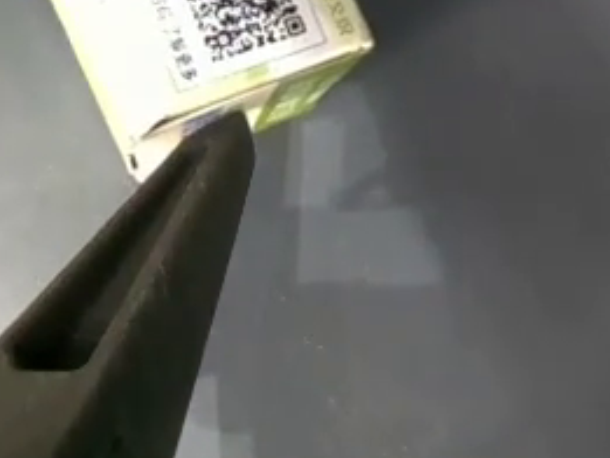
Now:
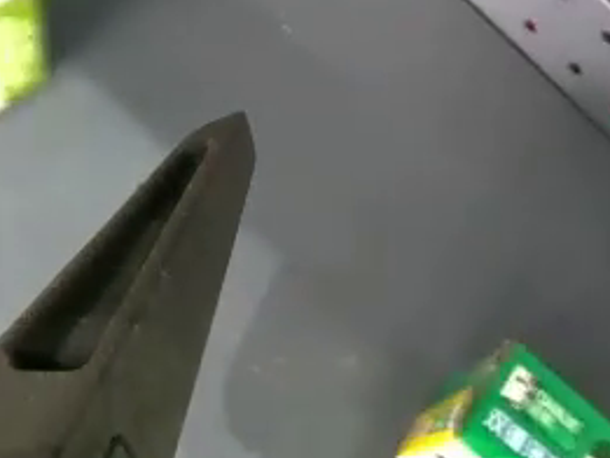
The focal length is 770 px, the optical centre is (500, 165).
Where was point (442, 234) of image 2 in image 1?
out of view
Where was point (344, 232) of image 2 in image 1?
[595, 377]
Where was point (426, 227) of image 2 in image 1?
out of view
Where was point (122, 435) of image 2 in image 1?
on the gripper
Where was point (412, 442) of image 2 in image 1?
out of view
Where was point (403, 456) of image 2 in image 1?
out of view
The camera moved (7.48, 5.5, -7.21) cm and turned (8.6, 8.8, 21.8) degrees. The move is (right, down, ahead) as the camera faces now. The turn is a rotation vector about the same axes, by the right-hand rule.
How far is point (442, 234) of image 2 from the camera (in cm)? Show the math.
Same point in image 1: out of view, so can't triangulate
Depth by eye ≈ 28.8 cm
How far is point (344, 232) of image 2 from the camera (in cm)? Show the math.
Same point in image 1: (595, 377)
Lens distortion: small
Without the rotation = (595, 377) rotated by (-8.6, -8.8, -21.8) degrees = (577, 470)
Disparity in y = 470 − 232 = 238 px
Pixels from centre = 470 − 165 = 305 px
Depth = (focal length × move down − pixels from centre × move ahead) / disparity = (770 × 5.5 − 305 × (-7.21)) / 238 = (4235 − (-2199.05)) / 238 = 6434.05 / 238 = 27.0 cm
